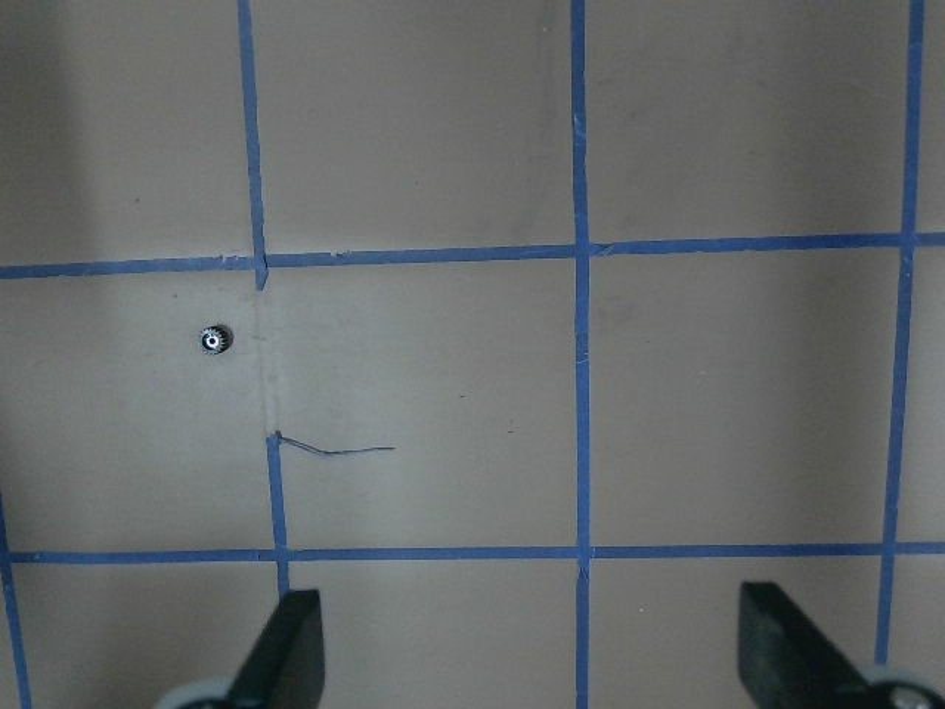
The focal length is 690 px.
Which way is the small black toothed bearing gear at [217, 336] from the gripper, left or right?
It's left for the small black toothed bearing gear at [217, 336].
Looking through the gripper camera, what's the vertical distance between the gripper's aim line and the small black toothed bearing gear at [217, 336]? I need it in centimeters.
3.0 cm up.
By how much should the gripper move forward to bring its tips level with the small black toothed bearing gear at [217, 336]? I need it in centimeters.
37.8 cm.
